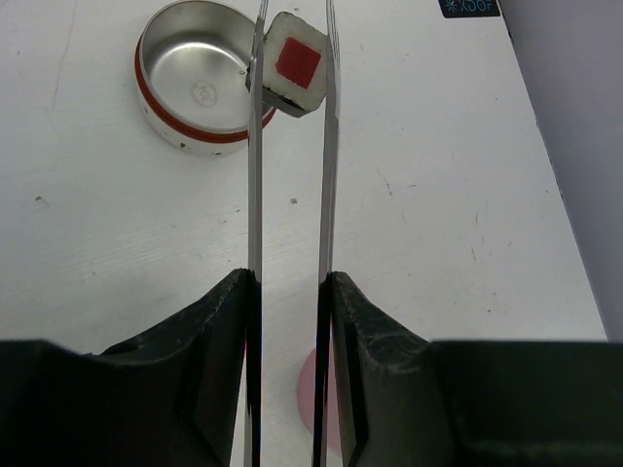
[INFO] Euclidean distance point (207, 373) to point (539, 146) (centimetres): 57
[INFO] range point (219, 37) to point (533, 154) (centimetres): 43
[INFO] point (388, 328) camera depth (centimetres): 9
